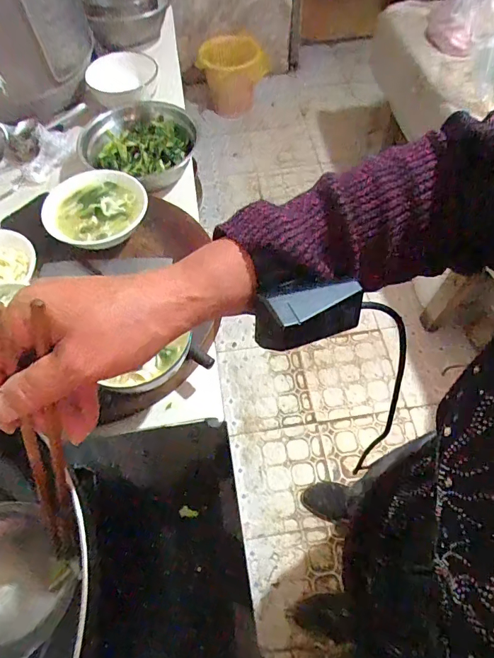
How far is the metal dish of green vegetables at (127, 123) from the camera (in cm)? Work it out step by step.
Edges: (77, 141), (196, 141)
Physical size ~ 21.6 cm
Size in the image = 196 - 77 = 119 px
Focal length ~ 420 px
Depth = focal length * physical size / size in the image = 420 * 21.6 / 119 = 76.2 cm
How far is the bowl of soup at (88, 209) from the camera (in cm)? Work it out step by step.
Edges: (41, 209), (147, 208)
Physical size ~ 16.1 cm
Size in the image = sqrt((147 - 41)**2 + (209 - 208)**2) = 106 px
Depth = focal length * physical size / size in the image = 420 * 16.1 / 106 = 63.8 cm
